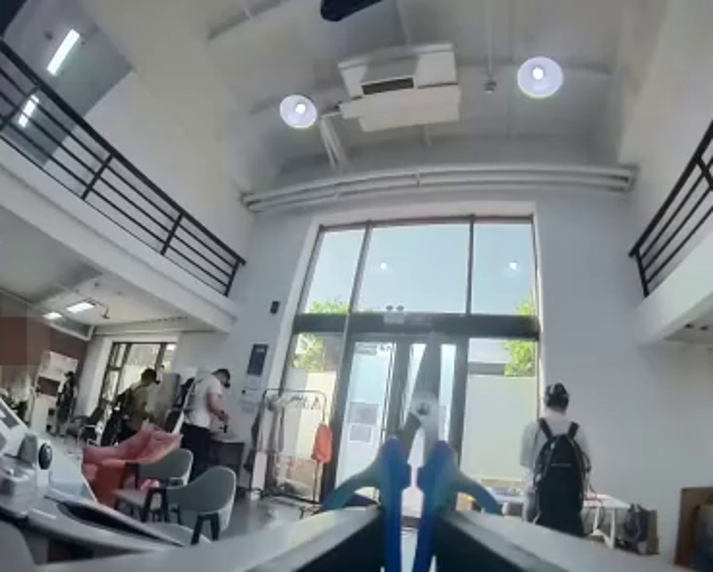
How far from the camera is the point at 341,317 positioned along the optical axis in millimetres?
4353

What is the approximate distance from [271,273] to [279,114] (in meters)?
2.86

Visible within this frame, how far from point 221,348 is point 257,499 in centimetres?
244.9

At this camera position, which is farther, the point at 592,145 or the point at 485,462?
the point at 592,145

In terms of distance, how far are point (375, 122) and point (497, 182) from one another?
79.27 inches

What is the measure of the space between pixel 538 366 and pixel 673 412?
179.2 cm

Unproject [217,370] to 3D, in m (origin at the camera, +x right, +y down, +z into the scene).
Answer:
(-2.270, 1.238, 4.489)

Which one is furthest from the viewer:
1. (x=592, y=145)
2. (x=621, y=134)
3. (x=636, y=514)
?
(x=592, y=145)

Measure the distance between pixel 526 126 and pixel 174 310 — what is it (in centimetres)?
636.6

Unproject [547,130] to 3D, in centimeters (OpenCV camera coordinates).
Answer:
(307.0, -287.6, 433.4)

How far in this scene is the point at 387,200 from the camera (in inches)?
196.41

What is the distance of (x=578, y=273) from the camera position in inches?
127.17

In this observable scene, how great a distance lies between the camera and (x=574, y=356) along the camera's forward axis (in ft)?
8.98

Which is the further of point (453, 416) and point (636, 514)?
point (453, 416)

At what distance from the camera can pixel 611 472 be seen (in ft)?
6.28

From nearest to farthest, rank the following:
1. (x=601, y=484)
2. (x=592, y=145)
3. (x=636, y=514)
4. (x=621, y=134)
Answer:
(x=636, y=514) → (x=601, y=484) → (x=621, y=134) → (x=592, y=145)

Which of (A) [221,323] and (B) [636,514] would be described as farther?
(A) [221,323]

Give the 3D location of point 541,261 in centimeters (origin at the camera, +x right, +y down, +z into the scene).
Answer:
(245.0, -43.9, 352.6)

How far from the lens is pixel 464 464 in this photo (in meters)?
2.80

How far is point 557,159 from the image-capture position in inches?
162.21

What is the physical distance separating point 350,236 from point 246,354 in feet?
8.49

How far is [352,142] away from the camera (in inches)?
221.17

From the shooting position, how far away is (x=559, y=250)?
3.51 meters
